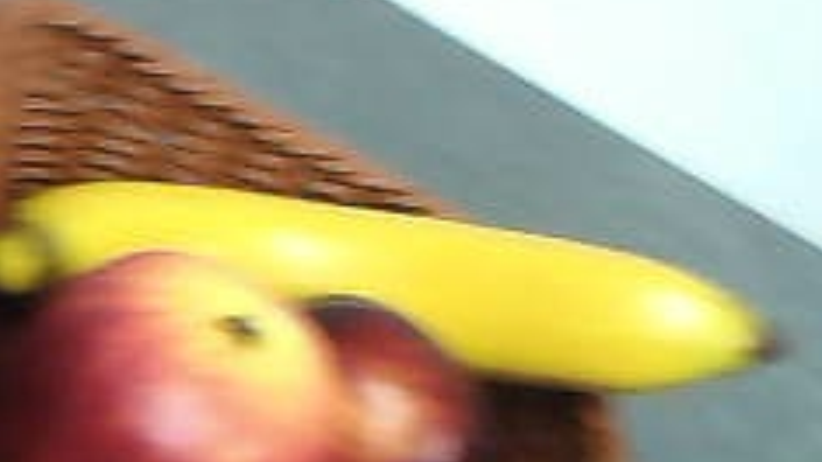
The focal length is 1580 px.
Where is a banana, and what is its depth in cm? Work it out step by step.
Pixel: (529, 306)
Endpoints: (7, 220), (777, 348)
Span in the image = √((777 − 7)² + (348 − 220)²) = 781 px
Real span ≈ 19.2 cm
Depth = focal length × real span / span in the image = 1580 × 19.2 / 781 = 38.8 cm
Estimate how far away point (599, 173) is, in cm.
72.9
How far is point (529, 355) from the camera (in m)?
0.39
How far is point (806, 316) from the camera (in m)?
0.74
